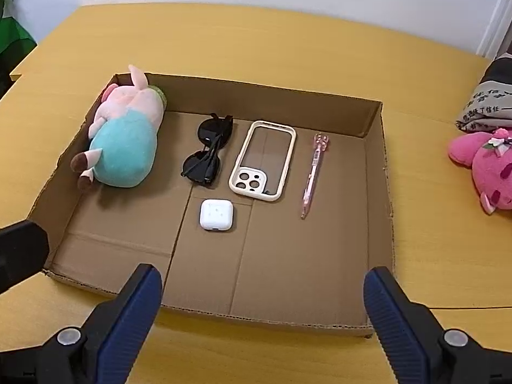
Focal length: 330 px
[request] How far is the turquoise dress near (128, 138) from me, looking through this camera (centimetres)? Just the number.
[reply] 41.5
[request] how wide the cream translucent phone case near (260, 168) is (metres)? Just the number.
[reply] 0.081
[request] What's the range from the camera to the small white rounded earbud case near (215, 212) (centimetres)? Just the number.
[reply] 44.0
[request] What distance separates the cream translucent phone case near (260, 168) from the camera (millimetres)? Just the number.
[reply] 510
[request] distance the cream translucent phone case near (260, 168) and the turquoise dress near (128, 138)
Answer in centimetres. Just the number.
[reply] 20.3
